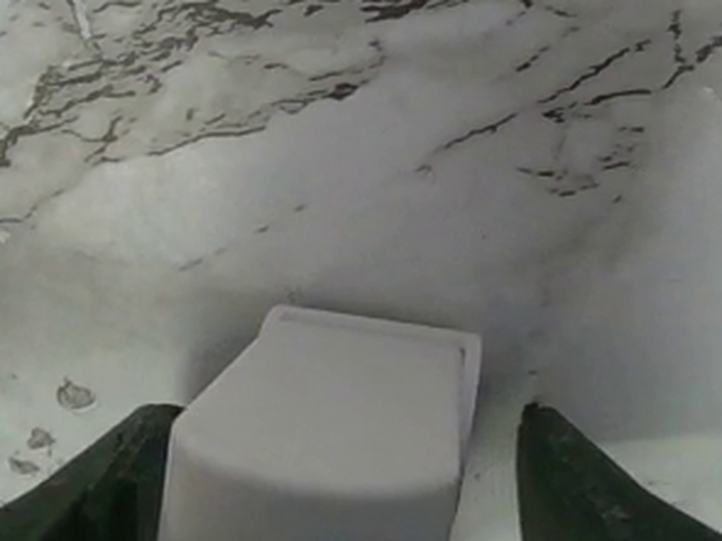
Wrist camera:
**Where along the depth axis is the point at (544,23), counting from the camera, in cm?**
12.0 centimeters

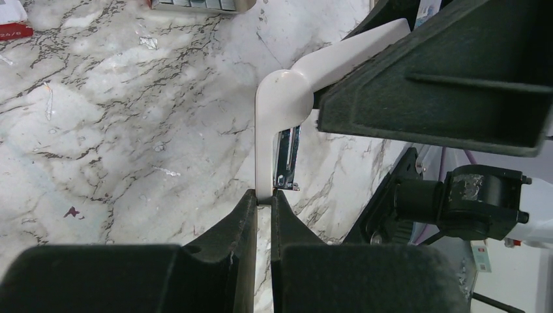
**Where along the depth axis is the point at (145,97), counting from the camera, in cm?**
18.5 centimeters

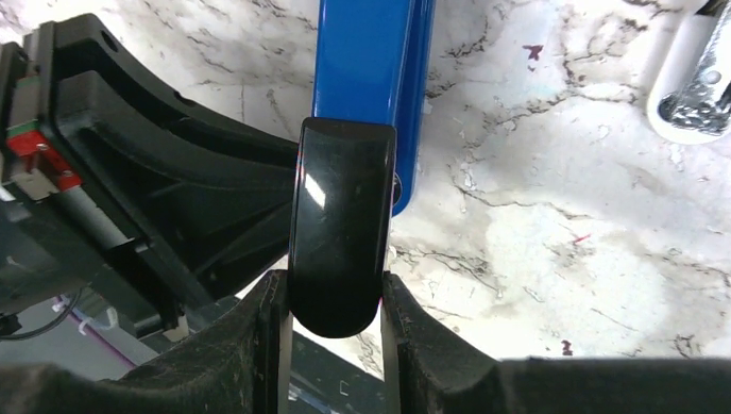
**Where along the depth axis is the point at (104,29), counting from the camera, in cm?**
15.1 centimeters

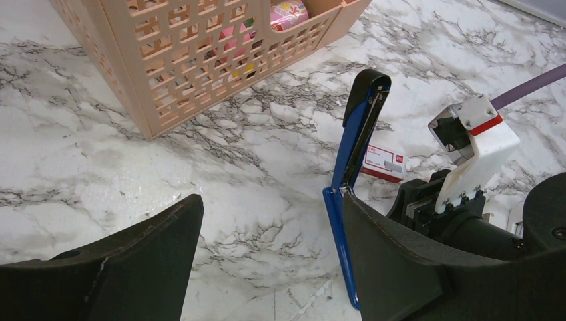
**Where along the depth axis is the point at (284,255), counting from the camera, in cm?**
33.1 centimeters

